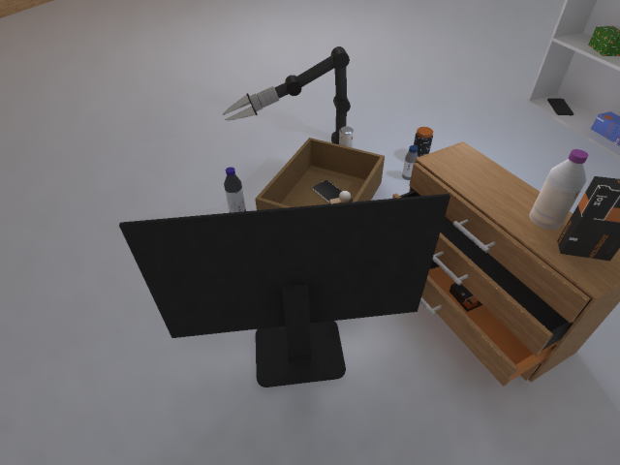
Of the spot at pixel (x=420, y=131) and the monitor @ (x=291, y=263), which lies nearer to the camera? The monitor @ (x=291, y=263) is nearer.
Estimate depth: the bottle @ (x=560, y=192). I'd estimate 81.8 cm.
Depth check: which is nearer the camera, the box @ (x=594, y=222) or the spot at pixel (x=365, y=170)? I'd say the box @ (x=594, y=222).
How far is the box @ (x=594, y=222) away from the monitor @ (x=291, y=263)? Around 57.4 cm.
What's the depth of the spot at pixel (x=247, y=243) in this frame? 75.4 cm, roughly.
